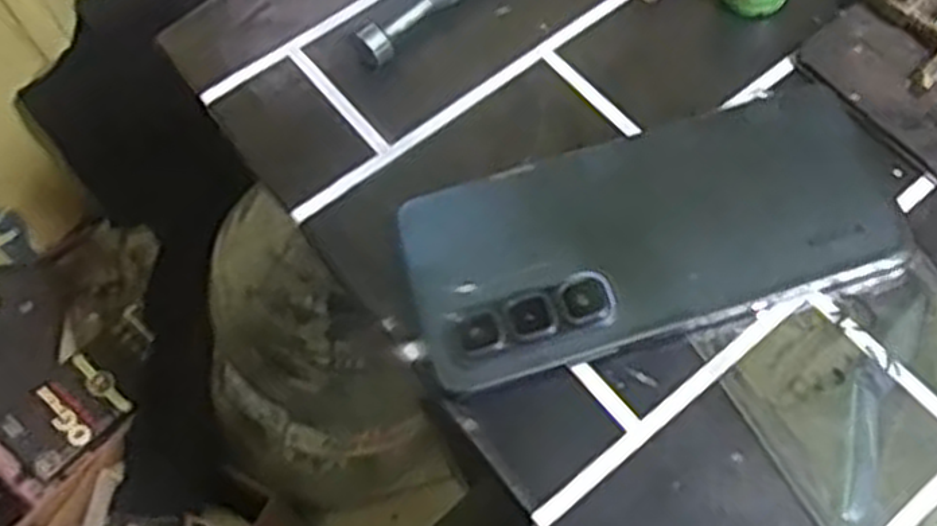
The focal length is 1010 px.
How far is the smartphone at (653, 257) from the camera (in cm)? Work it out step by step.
Opposite edges: (412, 302), (887, 167)
Physical size across the view ≈ 17.1 cm
Size in pixels = sqrt((887 - 412)^2 + (302 - 167)^2) = 494 px
Depth = focal length * physical size / size in pixels = 1010 * 17.1 / 494 = 35.0 cm
